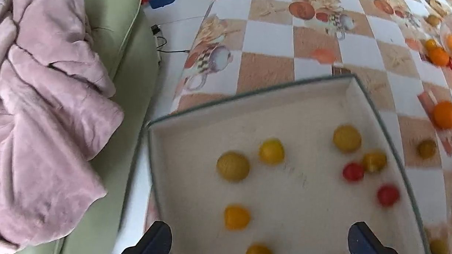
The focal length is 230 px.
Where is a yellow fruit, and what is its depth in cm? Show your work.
Position in the image: (233, 166)
Endpoints: (222, 155), (244, 177)
Size in the image = √((244 − 222)² + (177 − 155)²) = 31 px
True size ≈ 2.7 cm
Depth = focal length × true size / size in the image = 230 × 2.7 / 31 = 20.0 cm
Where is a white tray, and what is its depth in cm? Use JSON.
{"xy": [303, 206], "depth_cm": 19.3}
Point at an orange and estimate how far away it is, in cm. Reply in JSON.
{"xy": [446, 116], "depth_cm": 20.1}
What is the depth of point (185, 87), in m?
0.237
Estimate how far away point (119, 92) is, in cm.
54.7
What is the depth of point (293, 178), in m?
0.201
